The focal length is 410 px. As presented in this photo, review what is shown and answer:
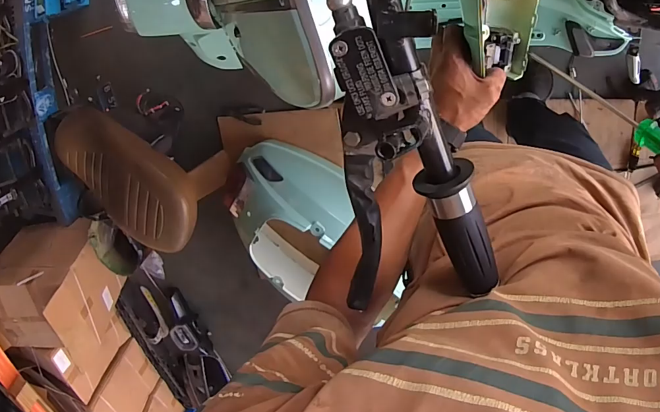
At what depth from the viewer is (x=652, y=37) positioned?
99.6 cm

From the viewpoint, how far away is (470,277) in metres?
0.31

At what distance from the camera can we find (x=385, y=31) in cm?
22.8

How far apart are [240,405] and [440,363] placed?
12.4cm

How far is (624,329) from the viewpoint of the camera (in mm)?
225

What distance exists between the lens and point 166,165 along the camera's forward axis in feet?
3.62

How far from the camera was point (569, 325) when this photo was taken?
0.25m

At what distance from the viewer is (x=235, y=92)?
1.45m

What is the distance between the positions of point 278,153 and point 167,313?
127.2 cm

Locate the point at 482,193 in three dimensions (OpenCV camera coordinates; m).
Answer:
(0.168, -0.013, 0.429)

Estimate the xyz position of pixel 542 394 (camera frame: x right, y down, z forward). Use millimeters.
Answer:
(109, 110, 188)

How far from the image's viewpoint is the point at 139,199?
1.13 m

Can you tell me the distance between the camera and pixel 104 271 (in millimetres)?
1758

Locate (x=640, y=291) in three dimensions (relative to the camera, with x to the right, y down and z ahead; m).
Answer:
(0.223, 0.073, 0.234)
